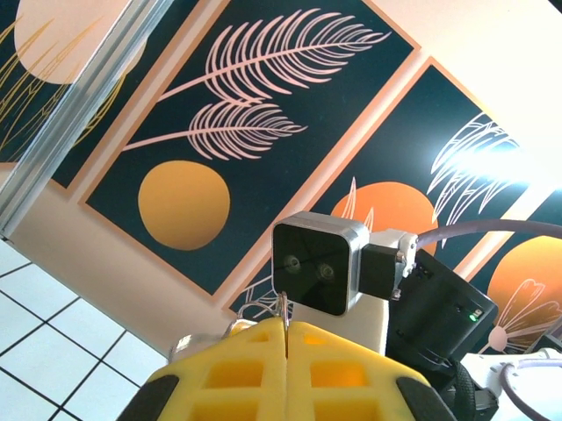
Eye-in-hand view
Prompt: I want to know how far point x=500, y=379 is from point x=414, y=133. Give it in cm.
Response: Roughly 46.6 centimetres.

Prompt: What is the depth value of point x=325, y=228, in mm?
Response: Roughly 157 millimetres.

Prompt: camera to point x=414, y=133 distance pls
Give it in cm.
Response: Roughly 65.5 centimetres.

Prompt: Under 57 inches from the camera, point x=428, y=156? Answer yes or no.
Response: Yes.

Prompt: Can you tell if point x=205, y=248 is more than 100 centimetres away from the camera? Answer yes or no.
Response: No.

